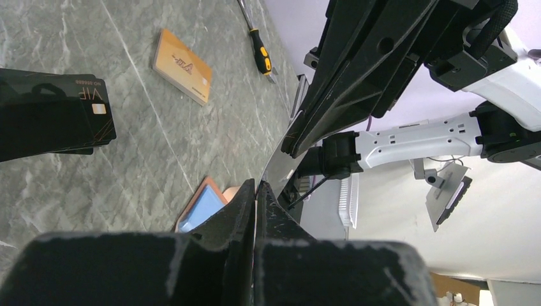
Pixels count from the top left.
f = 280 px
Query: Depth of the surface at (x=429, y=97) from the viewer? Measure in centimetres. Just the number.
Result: 72.4
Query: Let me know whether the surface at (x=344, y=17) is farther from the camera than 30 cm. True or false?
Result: false
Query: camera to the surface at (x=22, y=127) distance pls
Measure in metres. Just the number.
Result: 0.183
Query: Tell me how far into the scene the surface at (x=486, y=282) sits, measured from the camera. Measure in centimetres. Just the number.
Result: 212.8
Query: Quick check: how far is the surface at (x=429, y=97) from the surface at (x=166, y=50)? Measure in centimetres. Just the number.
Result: 68.1
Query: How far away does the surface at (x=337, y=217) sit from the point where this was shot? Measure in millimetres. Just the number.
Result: 903
